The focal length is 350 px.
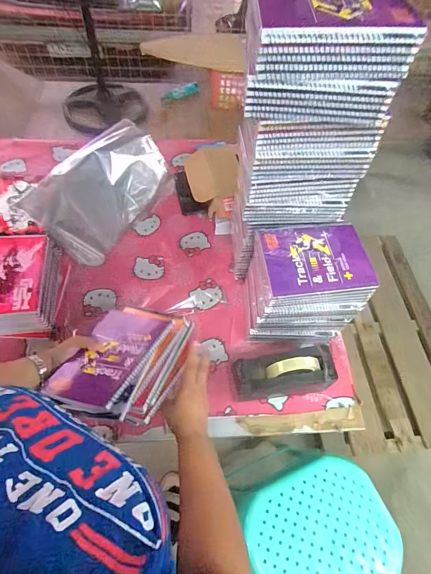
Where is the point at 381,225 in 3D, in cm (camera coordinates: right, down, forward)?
(93.4, -34.4, 194.0)

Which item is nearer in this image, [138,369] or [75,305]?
[138,369]

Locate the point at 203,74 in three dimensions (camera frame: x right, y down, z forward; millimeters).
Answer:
(-59, -1032, 1675)

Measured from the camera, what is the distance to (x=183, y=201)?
1.007m

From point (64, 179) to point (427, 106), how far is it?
249.2 cm

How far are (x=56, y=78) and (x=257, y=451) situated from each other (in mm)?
2077

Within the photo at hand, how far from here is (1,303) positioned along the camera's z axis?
2.334ft

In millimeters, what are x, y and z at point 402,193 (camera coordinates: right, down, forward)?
(1145, -572, 2116)

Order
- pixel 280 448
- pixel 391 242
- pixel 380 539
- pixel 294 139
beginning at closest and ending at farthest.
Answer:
pixel 294 139, pixel 380 539, pixel 280 448, pixel 391 242

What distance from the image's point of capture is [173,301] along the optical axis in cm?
84.4

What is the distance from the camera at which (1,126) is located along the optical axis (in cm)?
144.3

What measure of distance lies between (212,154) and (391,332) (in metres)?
1.086

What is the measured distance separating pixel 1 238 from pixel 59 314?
217 mm

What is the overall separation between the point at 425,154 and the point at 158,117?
1.763 meters

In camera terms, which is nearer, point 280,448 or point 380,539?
point 380,539

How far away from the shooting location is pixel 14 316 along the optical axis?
28.12 inches

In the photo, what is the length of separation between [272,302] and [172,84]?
160.4 cm

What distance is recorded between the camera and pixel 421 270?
5.998ft

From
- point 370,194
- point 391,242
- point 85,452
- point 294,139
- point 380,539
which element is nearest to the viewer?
point 85,452

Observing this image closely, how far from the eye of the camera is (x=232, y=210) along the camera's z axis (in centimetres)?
92.4

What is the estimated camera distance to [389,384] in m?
1.397

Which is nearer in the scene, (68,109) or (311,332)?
(311,332)

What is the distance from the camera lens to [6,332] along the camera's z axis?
0.750m
